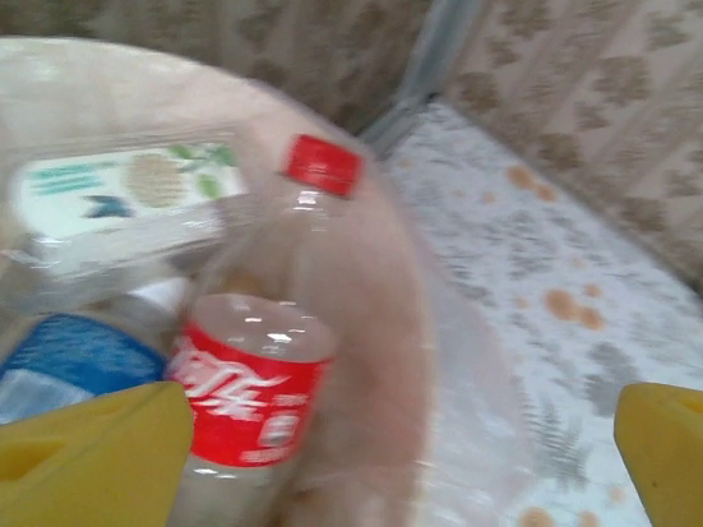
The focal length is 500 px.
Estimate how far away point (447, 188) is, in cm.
62.2
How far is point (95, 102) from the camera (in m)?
0.200
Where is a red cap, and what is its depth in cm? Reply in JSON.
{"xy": [322, 163], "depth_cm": 19.0}
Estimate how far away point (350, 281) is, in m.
0.220
